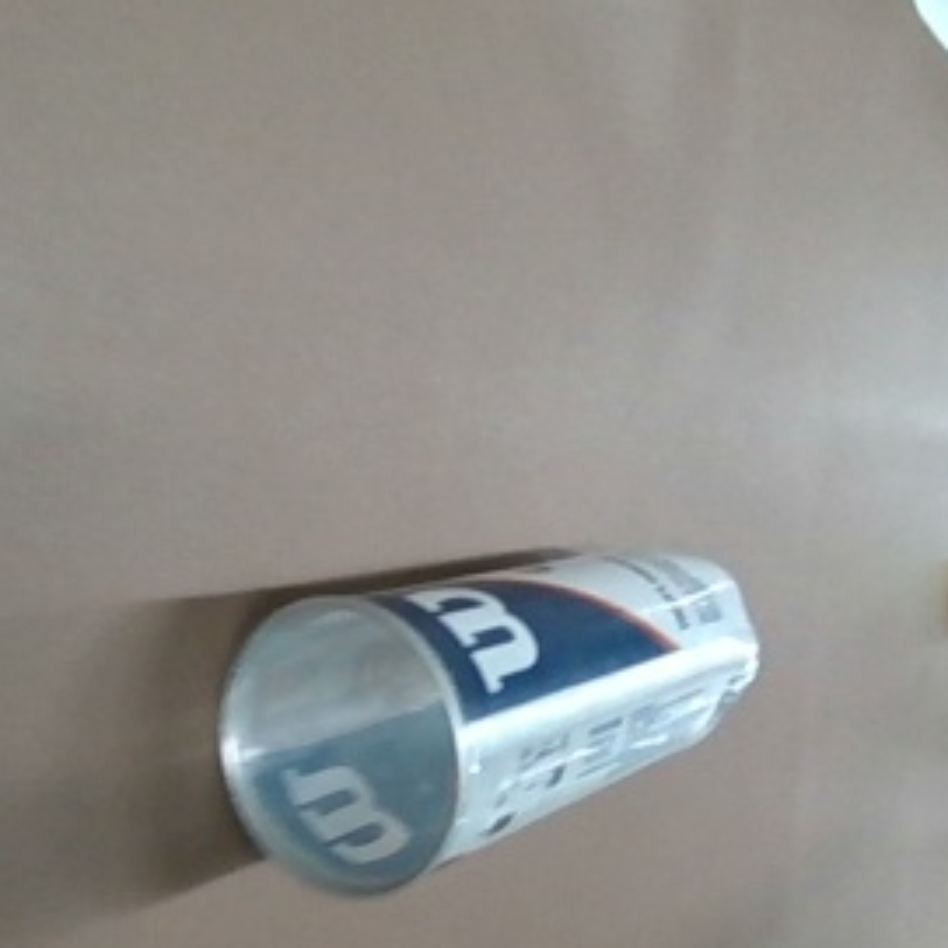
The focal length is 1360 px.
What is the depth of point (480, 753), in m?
0.347
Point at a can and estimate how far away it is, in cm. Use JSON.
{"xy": [404, 725], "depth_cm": 34.2}
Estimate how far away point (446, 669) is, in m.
0.346
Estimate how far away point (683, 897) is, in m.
0.658
